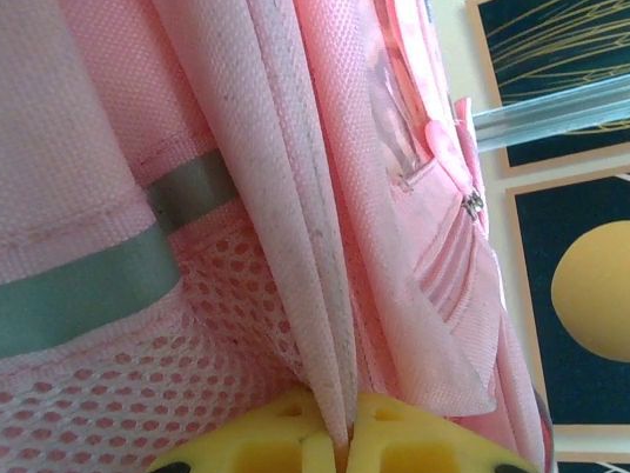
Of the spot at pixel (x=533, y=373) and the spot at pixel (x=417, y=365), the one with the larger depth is the spot at pixel (x=533, y=373).
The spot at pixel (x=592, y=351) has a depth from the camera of 562 mm.
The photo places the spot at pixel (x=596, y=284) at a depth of 580 mm.
